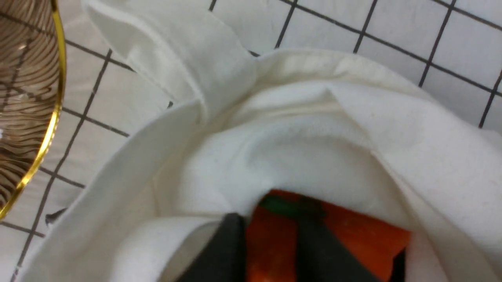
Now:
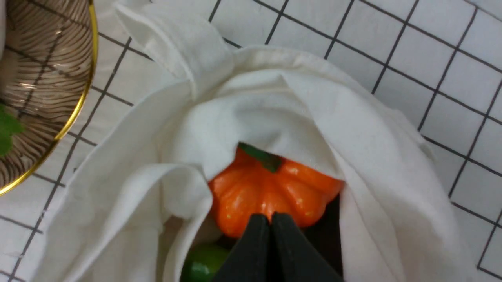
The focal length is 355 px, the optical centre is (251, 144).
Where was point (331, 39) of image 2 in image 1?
[359, 33]
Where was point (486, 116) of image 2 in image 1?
out of view
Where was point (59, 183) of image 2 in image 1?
[34, 232]
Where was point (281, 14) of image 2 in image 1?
[294, 5]
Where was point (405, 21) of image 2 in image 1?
[450, 5]
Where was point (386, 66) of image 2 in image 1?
[429, 64]
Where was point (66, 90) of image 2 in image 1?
[37, 118]
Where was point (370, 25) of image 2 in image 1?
[406, 13]
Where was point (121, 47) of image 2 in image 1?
[101, 60]
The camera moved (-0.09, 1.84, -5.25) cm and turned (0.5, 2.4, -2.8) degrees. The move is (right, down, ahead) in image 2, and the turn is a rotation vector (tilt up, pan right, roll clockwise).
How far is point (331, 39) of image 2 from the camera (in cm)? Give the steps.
Match in image 1: (359, 33)
Lens distortion: small
With the camera's turn undone = (359, 33) rotated by (-0.5, -2.4, 2.8) degrees = (348, 43)
Shift in x = 348 - 331 = 17 px
Pixels from centre = 348 - 251 = 97 px
Depth = (focal length · move right - pixels from centre · move ahead) / shift = (355 · (-0.09) - 97 · (-5.25)) / 17 = (-31.95 - (-509.25)) / 17 = 477.3 / 17 = 28.1 cm
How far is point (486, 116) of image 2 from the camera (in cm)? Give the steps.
Match in image 1: out of view, so can't triangulate
Depth ≈ 30.8 cm
